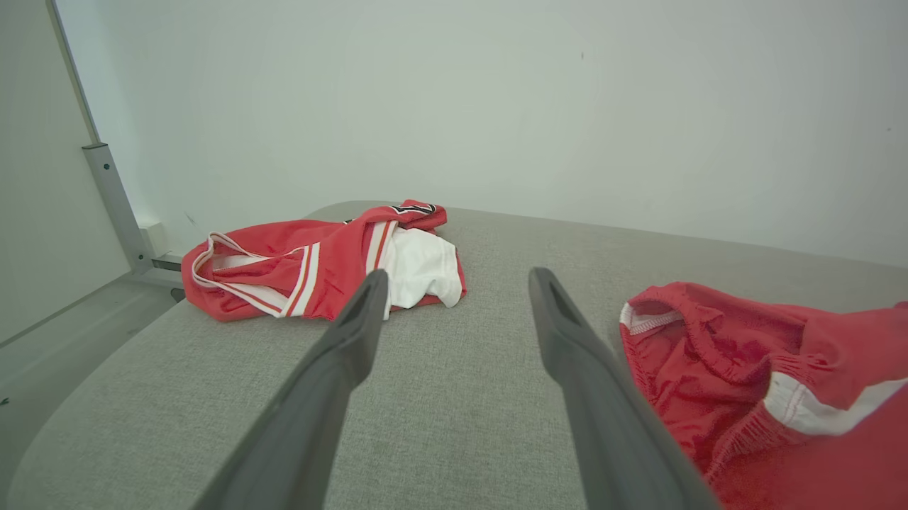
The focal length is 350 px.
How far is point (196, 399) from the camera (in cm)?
23.3
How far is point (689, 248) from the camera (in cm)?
45.3
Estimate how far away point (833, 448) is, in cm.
18.8
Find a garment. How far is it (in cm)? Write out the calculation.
Pixel: (281, 270)
Edges: (186, 294), (454, 250)
Span in the image = √((454 − 186)² + (294 − 250)²) = 272 px
Real span ≈ 25.0 cm
Depth = focal length × real span / span in the image = 350 × 25.0 / 272 = 32.2 cm
